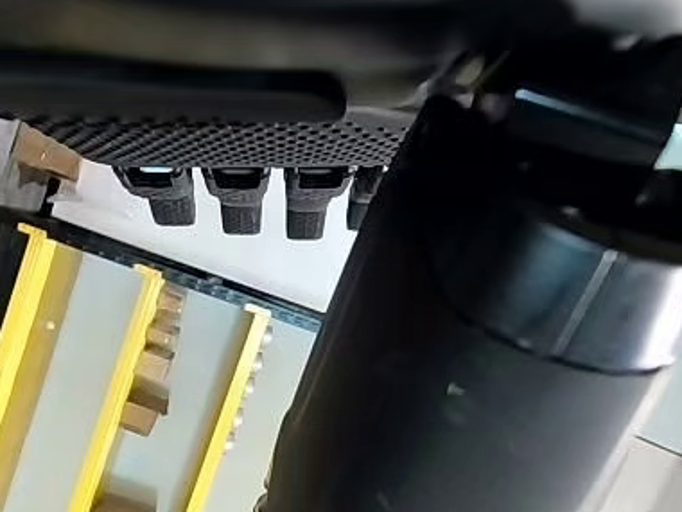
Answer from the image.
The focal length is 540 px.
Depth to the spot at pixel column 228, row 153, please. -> 9.5 cm from the camera.
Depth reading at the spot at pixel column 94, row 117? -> The depth is 6.9 cm.
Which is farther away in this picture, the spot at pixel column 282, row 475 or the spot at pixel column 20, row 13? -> The spot at pixel column 282, row 475 is more distant.
